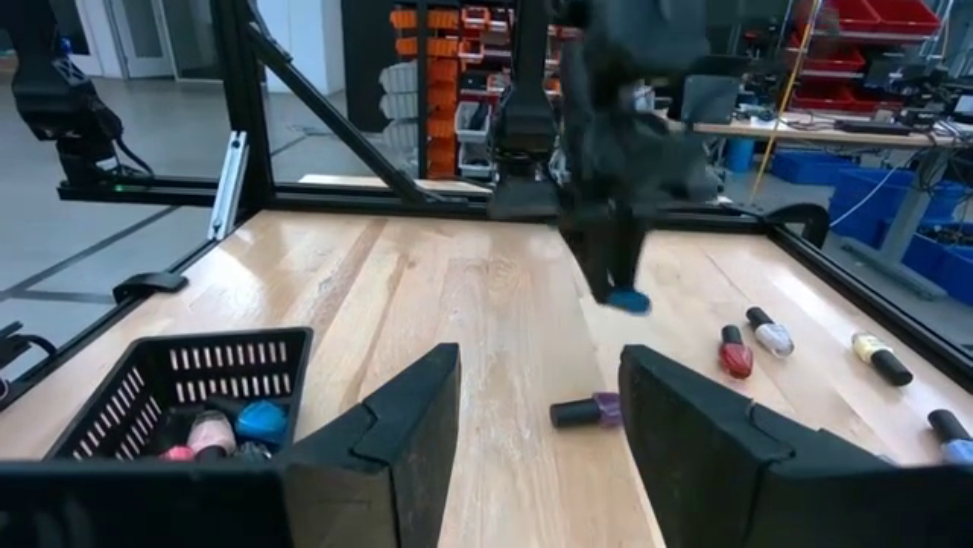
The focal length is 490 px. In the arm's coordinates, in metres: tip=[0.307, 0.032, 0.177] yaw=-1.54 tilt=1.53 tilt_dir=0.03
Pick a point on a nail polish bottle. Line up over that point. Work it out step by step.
Nail polish bottle: at (210, 434)
Going straight down, the gripper lands: below the image
Offset right in the image ≈ -0.177 m
Offset up in the image ≈ 0.141 m
Image right, in the arm's axes = (cos(yaw), sin(yaw)) = (cos(-1.54), sin(-1.54)) = (0.031, -1.000)
Image up, in the arm's axes = (-sin(yaw), cos(yaw)) = (1.000, 0.031)
Move = offset right · image right + offset up · image up = -0.177 · (0.031, -1.000) + 0.141 · (1.000, 0.031) = (0.136, 0.181) m
Target = tip + move = (0.307, 0.032) + (0.136, 0.181) = (0.443, 0.213) m
Length of the move = √(0.136² + 0.181²) = 0.226 m
Lined up before moving (within 0.02 m)? 0.226 ≥ 0.02, so no
